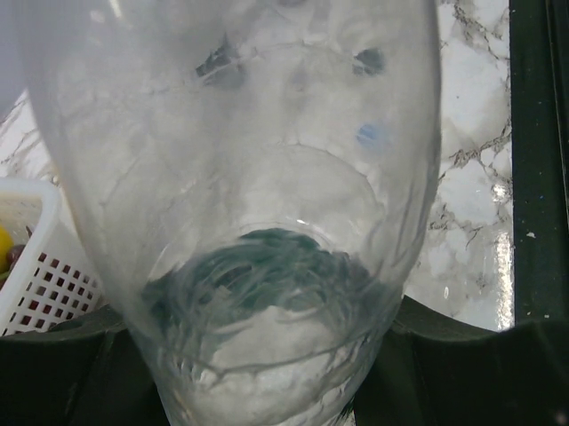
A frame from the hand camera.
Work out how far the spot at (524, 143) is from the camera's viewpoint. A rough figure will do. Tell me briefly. Relative to the camera, the spot at (524, 143) sits at a depth of 0.28 meters.
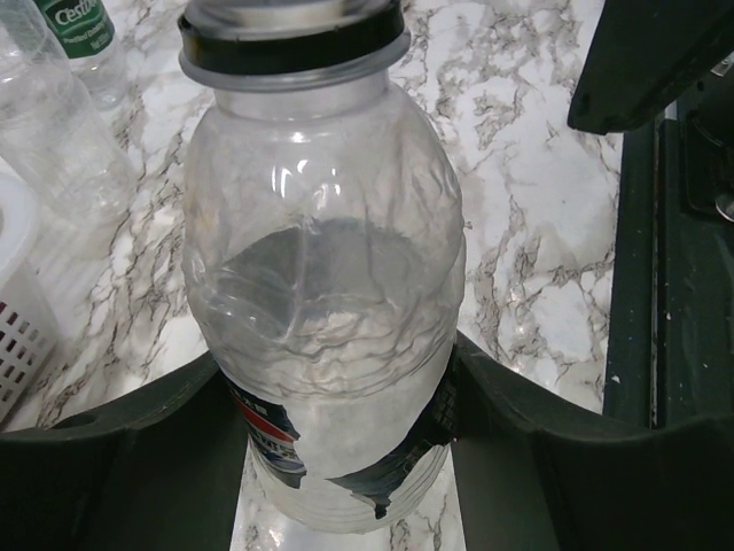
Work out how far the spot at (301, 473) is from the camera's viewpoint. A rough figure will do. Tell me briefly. Relative to the camera, the spot at (301, 473) sits at a depth of 0.10 meters.
